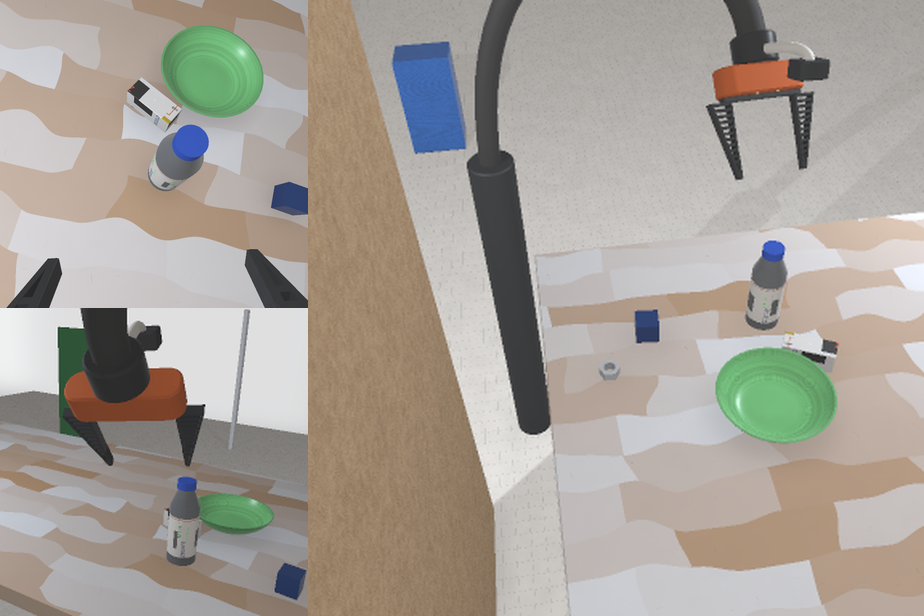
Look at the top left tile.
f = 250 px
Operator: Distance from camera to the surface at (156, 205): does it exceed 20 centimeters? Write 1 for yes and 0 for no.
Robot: 1
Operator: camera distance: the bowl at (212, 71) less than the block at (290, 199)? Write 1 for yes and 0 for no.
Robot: 0
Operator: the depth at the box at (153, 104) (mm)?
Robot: Close to 338 millimeters.
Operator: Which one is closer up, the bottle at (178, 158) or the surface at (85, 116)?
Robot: Looks like the bottle at (178, 158).
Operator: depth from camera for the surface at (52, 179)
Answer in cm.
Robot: Roughly 32.5 centimeters.
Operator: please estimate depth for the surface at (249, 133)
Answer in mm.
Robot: I'd say 381 millimeters.
